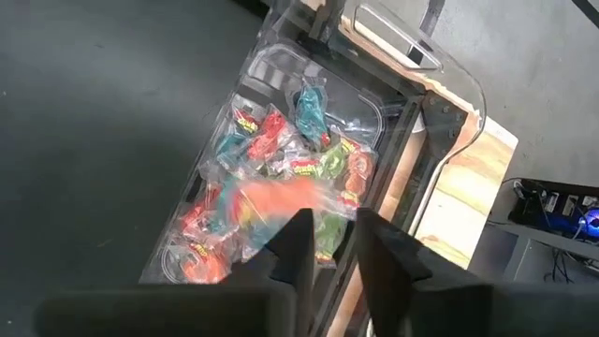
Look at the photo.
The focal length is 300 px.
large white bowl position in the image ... large white bowl not found
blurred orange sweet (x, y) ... (280, 203)
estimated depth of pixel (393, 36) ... 20.2 cm
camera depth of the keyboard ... no keyboard in this image
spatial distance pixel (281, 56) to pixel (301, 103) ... 4.5 cm
